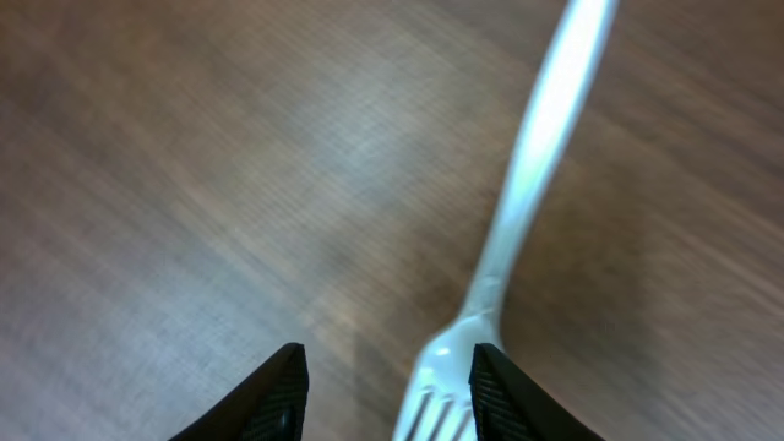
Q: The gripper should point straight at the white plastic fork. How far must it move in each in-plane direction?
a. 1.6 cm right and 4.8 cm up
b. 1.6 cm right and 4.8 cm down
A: b. 1.6 cm right and 4.8 cm down
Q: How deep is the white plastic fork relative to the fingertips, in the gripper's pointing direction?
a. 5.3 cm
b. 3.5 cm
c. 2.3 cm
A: c. 2.3 cm
